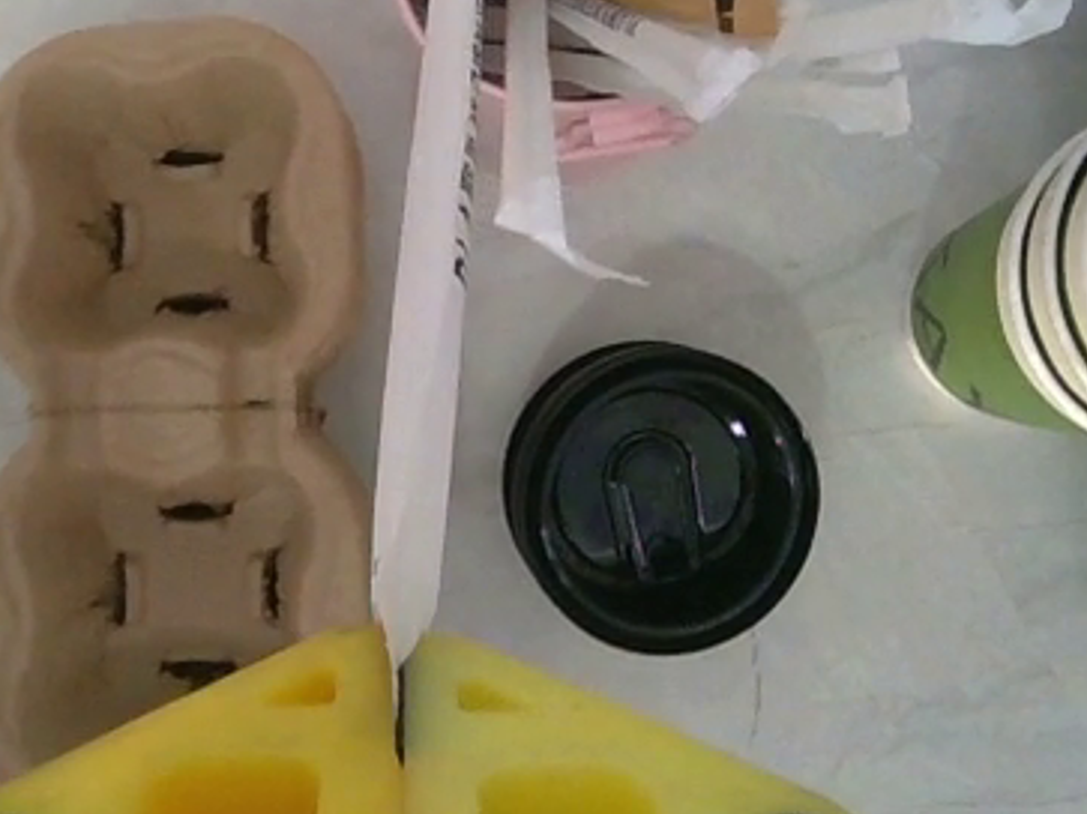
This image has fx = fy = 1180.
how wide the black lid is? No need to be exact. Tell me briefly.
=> It's about 0.09 m across.
